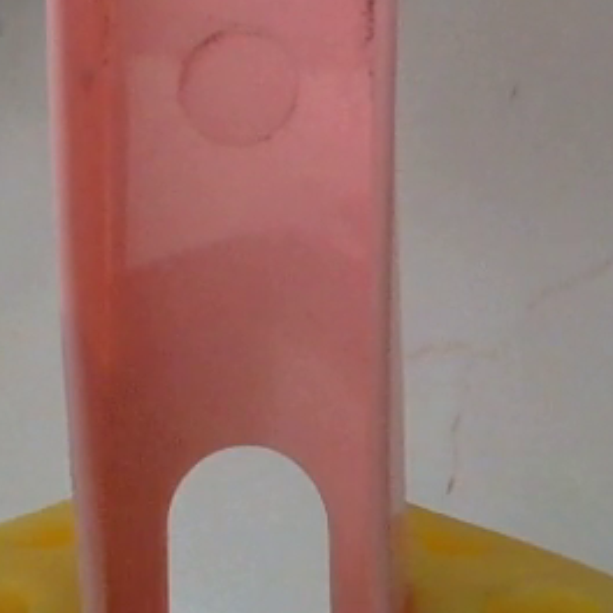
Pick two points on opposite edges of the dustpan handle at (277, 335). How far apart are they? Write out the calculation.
Real size ≈ 2.4 cm
Opposite edges: (68, 339), (391, 333)
Size in the image = √((391 − 68)² + (339 − 333)²) = 323 px
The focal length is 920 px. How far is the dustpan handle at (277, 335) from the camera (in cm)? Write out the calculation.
Distance from the camera = focal length × real size / size in the image = 920 × 2.4 / 323 = 6.8 cm
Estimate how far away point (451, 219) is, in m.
0.24
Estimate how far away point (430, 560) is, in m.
0.08
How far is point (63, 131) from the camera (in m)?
0.07
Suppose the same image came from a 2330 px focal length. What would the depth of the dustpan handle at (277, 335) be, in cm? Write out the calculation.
Distance from the camera = focal length × real size / size in the image = 2330 × 2.4 / 323 = 17.3 cm
